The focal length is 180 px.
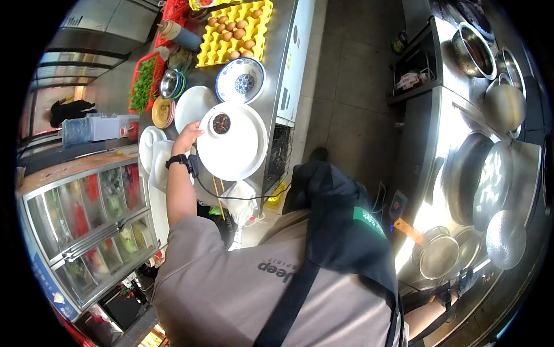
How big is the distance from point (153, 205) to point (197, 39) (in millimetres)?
1596

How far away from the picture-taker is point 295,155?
141.2 cm

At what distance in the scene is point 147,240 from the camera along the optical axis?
4.662 ft

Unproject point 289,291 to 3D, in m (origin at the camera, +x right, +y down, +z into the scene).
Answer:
(0.002, 0.130, 0.164)

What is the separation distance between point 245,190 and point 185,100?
458 millimetres

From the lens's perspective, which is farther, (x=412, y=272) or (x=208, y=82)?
(x=412, y=272)

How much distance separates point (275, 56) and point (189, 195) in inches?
21.21

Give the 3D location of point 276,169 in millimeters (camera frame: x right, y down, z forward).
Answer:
(-78, -27, 1253)

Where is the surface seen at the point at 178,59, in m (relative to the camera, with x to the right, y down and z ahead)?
(-0.495, -0.518, 0.571)

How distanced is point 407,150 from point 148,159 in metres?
1.369

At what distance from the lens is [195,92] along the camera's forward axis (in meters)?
0.597

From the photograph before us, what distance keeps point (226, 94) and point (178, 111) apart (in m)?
0.261

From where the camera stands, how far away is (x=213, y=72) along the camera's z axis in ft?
1.984

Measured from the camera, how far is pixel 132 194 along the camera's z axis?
3.992 ft

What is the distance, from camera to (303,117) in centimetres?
135.6

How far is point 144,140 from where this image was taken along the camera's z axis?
26.99 inches

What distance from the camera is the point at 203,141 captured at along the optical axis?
53.8 cm

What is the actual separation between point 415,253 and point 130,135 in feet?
9.068

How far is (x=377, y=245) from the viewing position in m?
0.273
